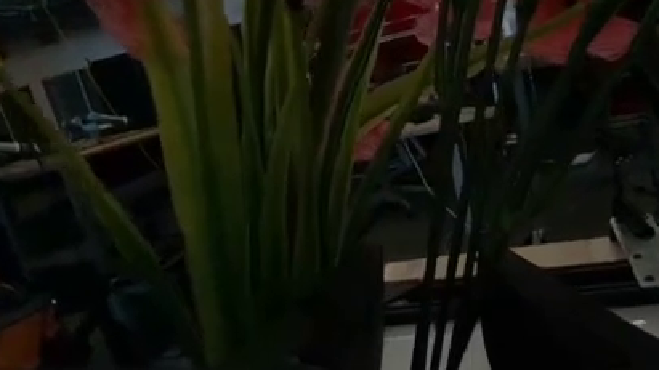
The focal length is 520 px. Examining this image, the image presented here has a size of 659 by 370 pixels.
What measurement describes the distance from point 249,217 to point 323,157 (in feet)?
0.056

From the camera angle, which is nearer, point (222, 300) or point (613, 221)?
point (222, 300)

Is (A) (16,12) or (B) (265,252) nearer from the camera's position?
(B) (265,252)

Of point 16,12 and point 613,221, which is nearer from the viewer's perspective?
point 613,221

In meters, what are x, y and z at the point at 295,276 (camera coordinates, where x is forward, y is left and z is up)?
(0.098, 0.006, -0.017)

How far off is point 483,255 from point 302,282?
0.111 feet

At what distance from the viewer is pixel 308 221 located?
0.099 m

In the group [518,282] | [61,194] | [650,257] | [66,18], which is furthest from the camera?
[66,18]

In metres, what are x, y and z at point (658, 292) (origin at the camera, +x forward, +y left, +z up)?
(0.476, -0.324, -0.107)

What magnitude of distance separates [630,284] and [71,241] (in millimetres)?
3475

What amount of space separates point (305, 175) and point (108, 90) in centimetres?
460.8

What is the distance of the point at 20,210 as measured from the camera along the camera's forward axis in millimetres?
3289

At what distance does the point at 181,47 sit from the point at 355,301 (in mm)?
50

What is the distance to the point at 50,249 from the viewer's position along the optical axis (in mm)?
3347

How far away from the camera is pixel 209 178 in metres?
0.094

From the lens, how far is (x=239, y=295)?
9.8cm

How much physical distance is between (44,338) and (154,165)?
1541mm

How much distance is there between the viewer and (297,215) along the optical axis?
0.321 feet

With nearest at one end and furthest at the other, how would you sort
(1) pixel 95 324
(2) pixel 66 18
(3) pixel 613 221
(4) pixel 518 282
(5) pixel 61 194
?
(4) pixel 518 282 → (3) pixel 613 221 → (1) pixel 95 324 → (5) pixel 61 194 → (2) pixel 66 18

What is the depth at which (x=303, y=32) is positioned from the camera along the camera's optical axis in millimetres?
88

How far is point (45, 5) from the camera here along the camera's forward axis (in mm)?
4612

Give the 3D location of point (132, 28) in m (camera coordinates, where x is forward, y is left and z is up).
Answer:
(0.087, 0.031, 0.025)

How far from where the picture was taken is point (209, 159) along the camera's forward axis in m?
0.093
